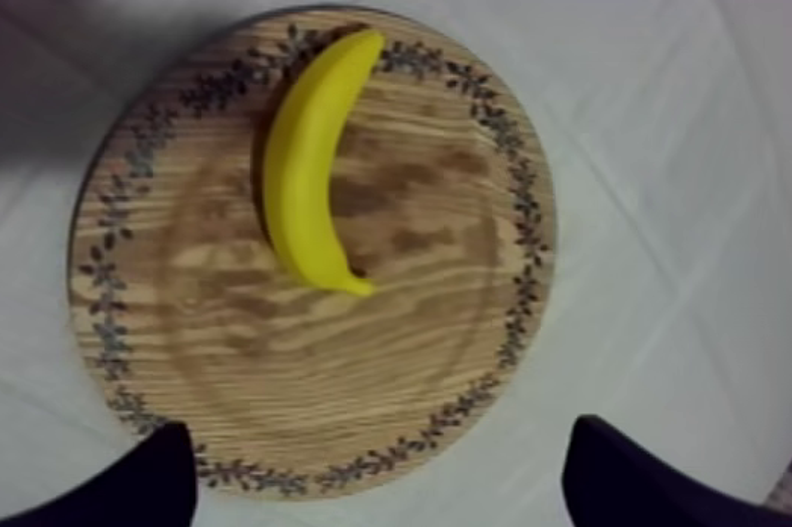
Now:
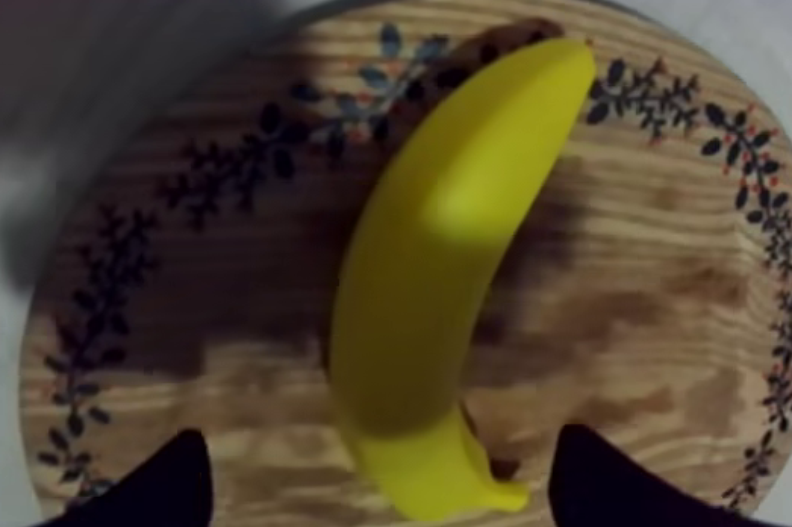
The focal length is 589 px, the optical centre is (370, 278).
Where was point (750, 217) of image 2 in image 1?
[481, 122]
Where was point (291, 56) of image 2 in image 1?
[247, 36]
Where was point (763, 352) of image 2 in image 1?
[508, 206]
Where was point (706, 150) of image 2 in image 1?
[449, 85]
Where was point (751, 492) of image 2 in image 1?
[528, 314]
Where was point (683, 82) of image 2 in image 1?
[433, 51]
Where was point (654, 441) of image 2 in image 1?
[447, 265]
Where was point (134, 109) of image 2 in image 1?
[167, 59]
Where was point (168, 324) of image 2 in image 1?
[174, 172]
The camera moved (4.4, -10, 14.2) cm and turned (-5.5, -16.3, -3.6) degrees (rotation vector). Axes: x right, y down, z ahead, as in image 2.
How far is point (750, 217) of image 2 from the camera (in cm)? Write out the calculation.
Same point in image 1: (481, 122)
Lens distortion: too large to triangulate
Estimated depth ≈ 16.3 cm
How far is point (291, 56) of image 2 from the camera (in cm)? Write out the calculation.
Same point in image 1: (247, 36)
Lens distortion: too large to triangulate
Estimated depth ≈ 13.1 cm
